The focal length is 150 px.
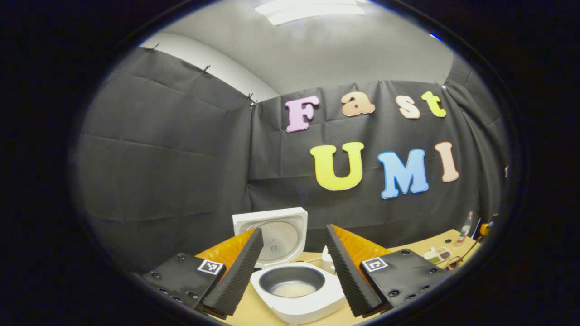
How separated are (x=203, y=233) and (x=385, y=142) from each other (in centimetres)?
129.4

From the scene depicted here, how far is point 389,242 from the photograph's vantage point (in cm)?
60.5

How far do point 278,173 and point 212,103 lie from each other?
784 mm

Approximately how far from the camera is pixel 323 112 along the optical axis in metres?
1.010

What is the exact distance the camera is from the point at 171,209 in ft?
1.717

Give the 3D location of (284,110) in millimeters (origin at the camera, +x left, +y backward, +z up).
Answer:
(51, -1173, 531)

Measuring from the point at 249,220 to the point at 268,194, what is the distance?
65.7 centimetres

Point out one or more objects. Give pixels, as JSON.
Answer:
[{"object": "open rice cooker", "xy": [297, 290]}]

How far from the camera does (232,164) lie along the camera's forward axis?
1.020 meters

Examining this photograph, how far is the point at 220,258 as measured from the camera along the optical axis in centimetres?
7.6

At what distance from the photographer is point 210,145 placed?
848mm

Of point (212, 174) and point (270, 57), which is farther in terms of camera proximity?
point (270, 57)

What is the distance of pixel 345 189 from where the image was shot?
2.692ft

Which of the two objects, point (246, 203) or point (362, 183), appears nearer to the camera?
point (362, 183)

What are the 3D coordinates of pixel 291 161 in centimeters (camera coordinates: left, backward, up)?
(-0.6, -101.7, 1.9)

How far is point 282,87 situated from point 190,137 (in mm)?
2621

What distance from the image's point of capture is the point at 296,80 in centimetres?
239.7

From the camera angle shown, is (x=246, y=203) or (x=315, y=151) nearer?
(x=315, y=151)
